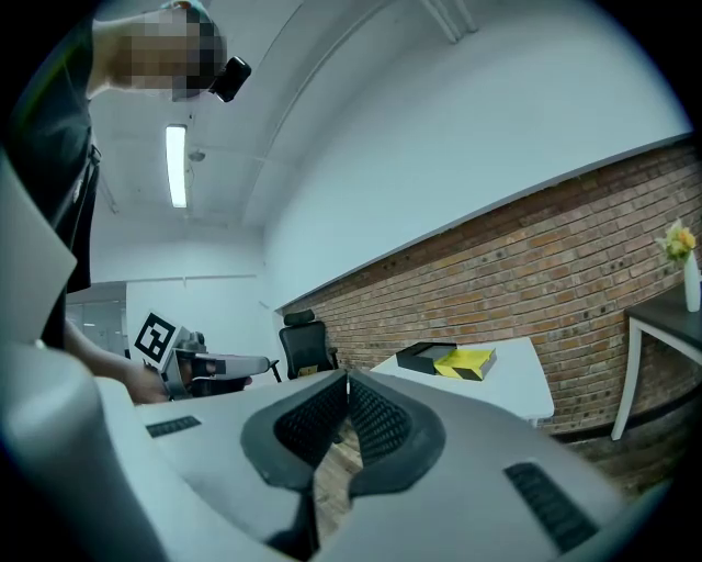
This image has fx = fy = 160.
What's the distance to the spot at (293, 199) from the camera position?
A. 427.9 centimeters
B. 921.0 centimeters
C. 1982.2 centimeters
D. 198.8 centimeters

D. 198.8 centimeters

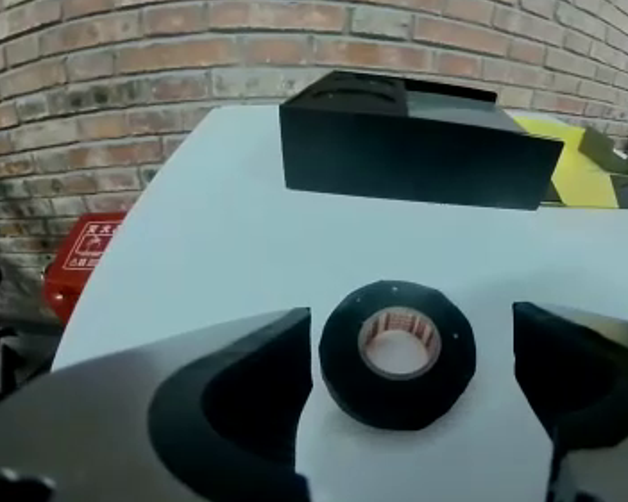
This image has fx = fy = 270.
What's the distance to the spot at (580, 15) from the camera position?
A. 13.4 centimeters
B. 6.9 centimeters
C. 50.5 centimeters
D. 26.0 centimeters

D. 26.0 centimeters

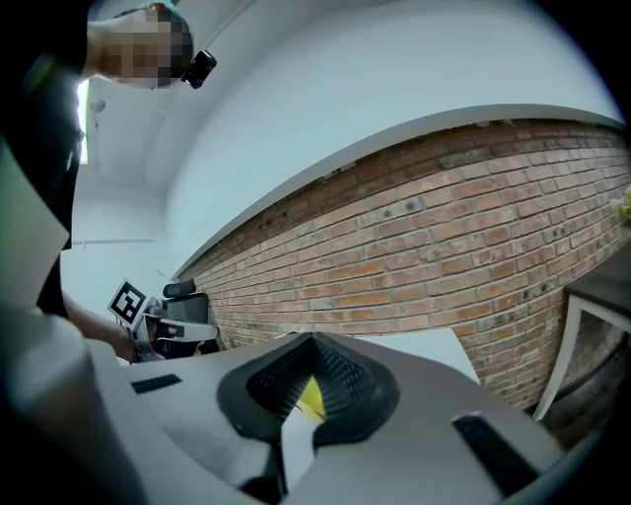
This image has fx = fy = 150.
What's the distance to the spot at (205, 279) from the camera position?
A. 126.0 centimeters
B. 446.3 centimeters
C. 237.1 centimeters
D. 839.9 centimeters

A. 126.0 centimeters

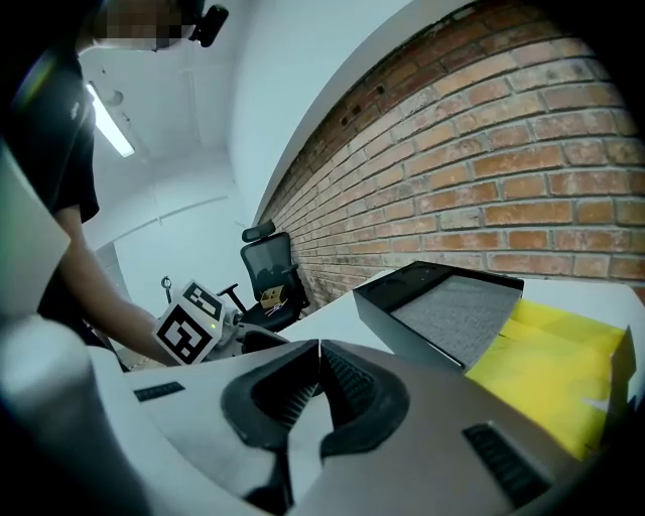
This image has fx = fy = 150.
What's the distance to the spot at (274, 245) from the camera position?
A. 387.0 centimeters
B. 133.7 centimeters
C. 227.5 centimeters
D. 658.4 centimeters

B. 133.7 centimeters

